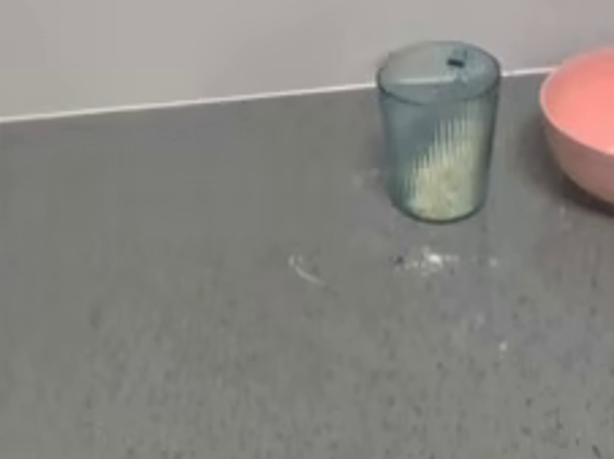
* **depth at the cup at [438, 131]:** 59.4 centimeters.
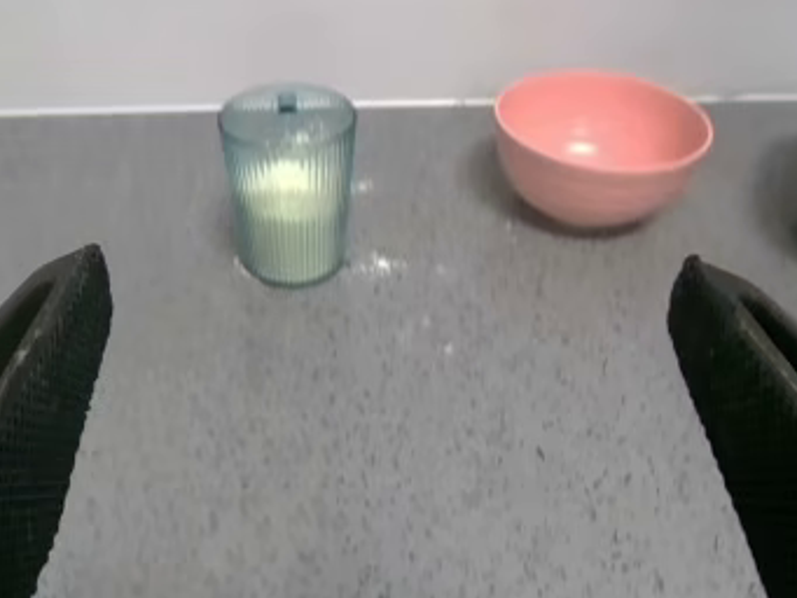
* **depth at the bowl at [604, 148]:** 57.4 centimeters.
